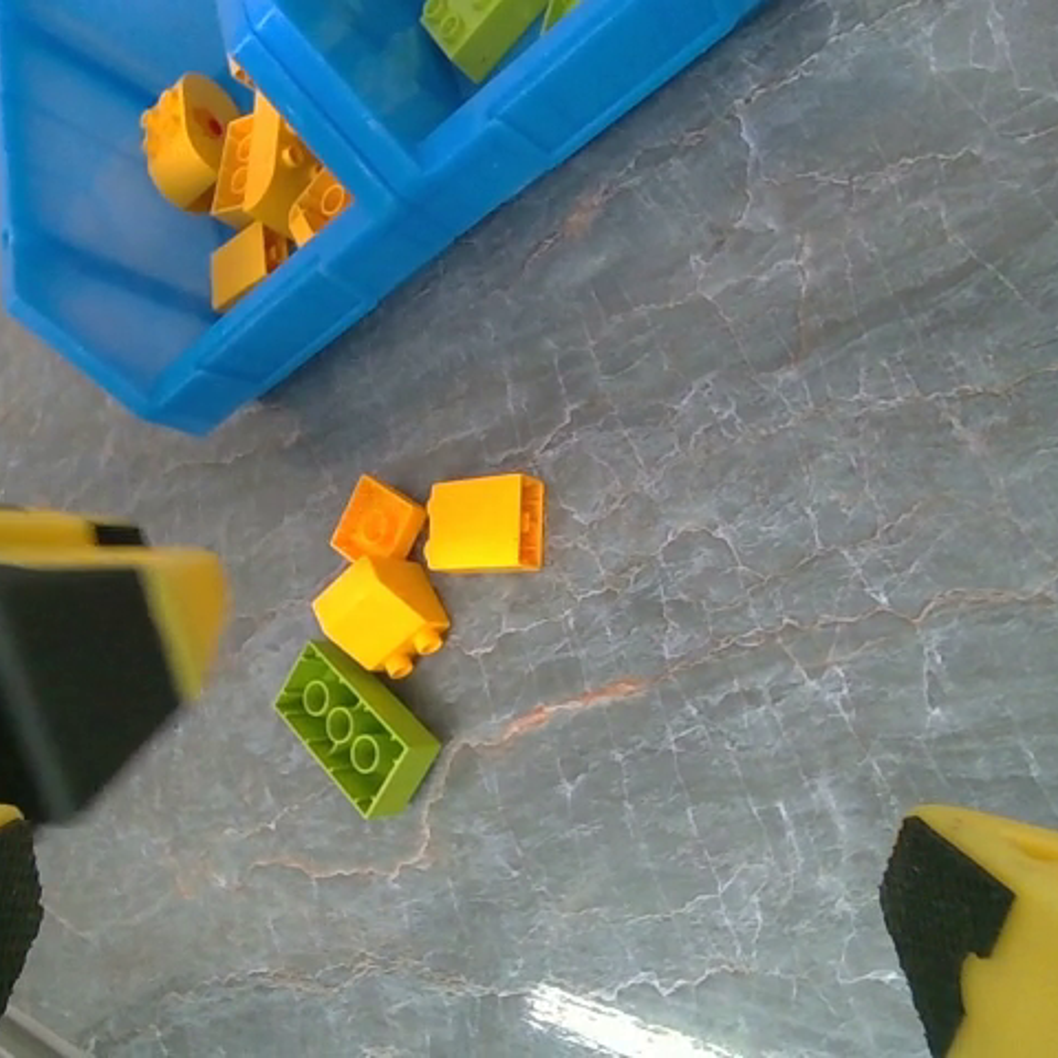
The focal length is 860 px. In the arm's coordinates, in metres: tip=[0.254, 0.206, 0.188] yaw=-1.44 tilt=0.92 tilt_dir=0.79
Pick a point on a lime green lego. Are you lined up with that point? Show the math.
Lime green lego: at (479, 45)
Where the gripper would land if it went straight down: (872, 775)
Error right in the image ~ -0.107 m
Error up in the image ~ 0.269 m
Image right, in the arm's axes = (cos(yaw), sin(yaw)) = (cos(-1.44), sin(-1.44)) = (0.130, -0.991)
Image up, in the arm's axes = (-sin(yaw), cos(yaw)) = (0.991, 0.130)
Move = error right * image right + error up * image up = -0.107 * (0.130, -0.991) + 0.269 * (0.991, 0.130) = (0.253, 0.141) m
Target = tip + move = (0.254, 0.206) + (0.253, 0.141) = (0.507, 0.347) m
Distance to move = sqrt(0.253**2 + 0.141**2) = 0.290 m
Lined up (within 0.02 m)? 0.290 >= 0.02, so no
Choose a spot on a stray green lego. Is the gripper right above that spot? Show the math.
Stray green lego: at (355, 728)
Where the gripper would land if it went straight down: (872, 775)
Error right in the image ~ -0.165 m
Error up in the image ~ 0.013 m
Image right, in the arm's axes = (cos(yaw), sin(yaw)) = (cos(-1.44), sin(-1.44)) = (0.130, -0.991)
Image up, in the arm's axes = (-sin(yaw), cos(yaw)) = (0.991, 0.130)
Move = error right * image right + error up * image up = -0.165 * (0.130, -0.991) + 0.013 * (0.991, 0.130) = (-0.009, 0.165) m
Target = tip + move = (0.254, 0.206) + (-0.009, 0.165) = (0.245, 0.371) m
Distance to move = sqrt((-0.009)**2 + 0.165**2) = 0.165 m
Lined up (within 0.02 m)? 0.165 >= 0.02, so no
